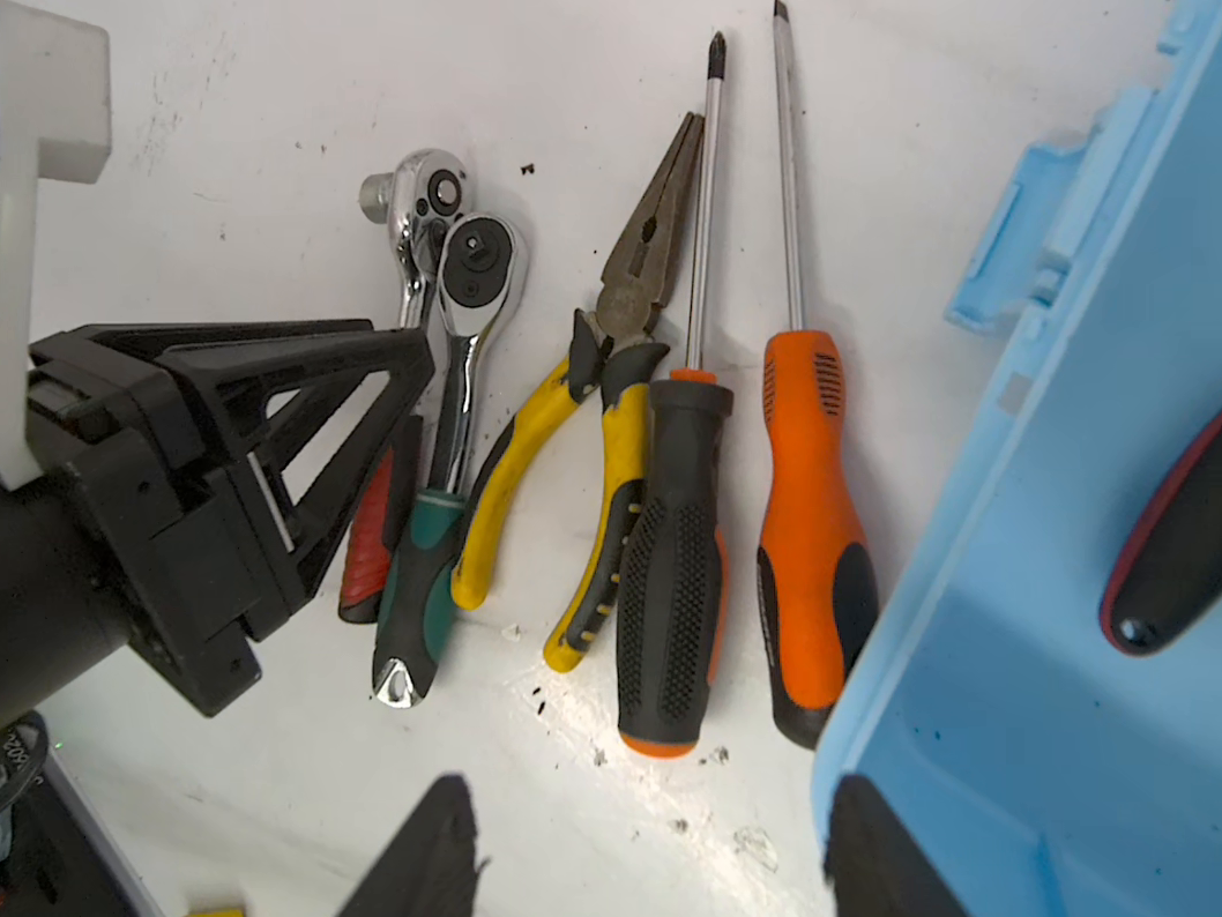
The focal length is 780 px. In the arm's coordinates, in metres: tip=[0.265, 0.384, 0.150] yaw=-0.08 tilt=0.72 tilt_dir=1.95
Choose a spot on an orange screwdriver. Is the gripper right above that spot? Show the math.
Orange screwdriver: pixel (816, 569)
Where the gripper would land: (792, 671)
Error right in the picture ≈ 0.007 m
Error up in the picture ≈ 0.024 m
Picture right, in the arm's axes = (cos(yaw), sin(yaw)) = (cos(-0.08), sin(-0.08)) = (0.997, -0.080)
Picture up, in the arm's axes = (-sin(yaw), cos(yaw)) = (0.080, 0.997)
Move = error right · picture right + error up · picture up = 0.007 · (0.997, -0.080) + 0.024 · (0.080, 0.997) = (0.009, 0.023) m
New position = tip + move = (0.265, 0.384) + (0.009, 0.023) = (0.274, 0.407) m
Length of the move = √(0.009² + 0.023²) = 0.025 m
Lined up (within 0.02 m)? 0.025 ≥ 0.02, so no
